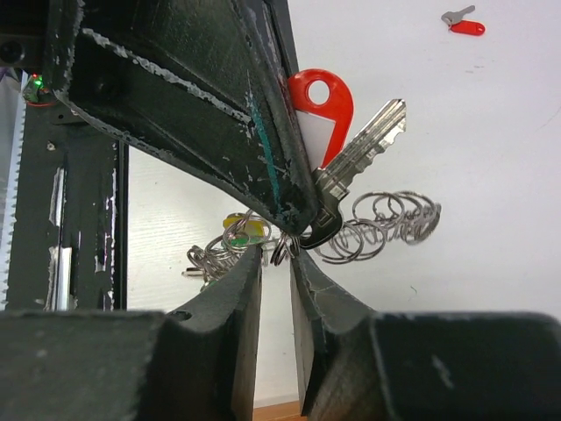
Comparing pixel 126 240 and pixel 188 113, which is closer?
pixel 188 113

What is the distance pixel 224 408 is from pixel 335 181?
0.209 ft

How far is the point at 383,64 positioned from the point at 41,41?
1.435 feet

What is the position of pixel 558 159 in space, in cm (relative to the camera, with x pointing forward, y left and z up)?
(40.9, -33.6, 6.3)

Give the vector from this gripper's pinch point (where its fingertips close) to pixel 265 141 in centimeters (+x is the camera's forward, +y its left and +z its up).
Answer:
(-5.5, 0.2, 3.6)

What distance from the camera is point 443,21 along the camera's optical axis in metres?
0.470

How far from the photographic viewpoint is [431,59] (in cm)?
45.2

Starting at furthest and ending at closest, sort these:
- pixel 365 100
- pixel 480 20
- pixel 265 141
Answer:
pixel 480 20
pixel 365 100
pixel 265 141

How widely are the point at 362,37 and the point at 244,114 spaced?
0.443 m

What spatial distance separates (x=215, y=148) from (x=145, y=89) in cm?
2.6

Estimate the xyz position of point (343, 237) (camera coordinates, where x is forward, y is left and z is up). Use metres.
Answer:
(0.382, -0.070, -0.029)

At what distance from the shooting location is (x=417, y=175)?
0.403 metres

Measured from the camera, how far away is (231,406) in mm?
67

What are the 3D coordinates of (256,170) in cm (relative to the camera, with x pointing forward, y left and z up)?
(9.9, 0.7, 1.2)

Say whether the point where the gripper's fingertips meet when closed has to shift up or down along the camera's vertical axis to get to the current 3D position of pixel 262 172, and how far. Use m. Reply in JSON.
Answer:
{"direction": "up", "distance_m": 0.028}

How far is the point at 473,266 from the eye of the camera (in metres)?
0.371

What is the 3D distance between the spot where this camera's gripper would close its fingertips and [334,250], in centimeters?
23.7

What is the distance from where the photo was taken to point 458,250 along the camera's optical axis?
1.235ft

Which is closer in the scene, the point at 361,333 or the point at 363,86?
the point at 361,333

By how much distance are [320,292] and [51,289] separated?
1.241 ft

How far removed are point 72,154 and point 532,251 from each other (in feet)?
1.785

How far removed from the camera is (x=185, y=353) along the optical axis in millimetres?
37

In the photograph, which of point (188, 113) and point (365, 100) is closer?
point (188, 113)

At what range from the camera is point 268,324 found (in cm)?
35.5

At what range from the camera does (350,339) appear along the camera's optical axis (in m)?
0.042

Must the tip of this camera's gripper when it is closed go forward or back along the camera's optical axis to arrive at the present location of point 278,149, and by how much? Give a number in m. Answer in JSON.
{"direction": "back", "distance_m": 0.055}

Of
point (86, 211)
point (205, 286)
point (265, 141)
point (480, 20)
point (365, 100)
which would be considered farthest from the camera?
point (480, 20)
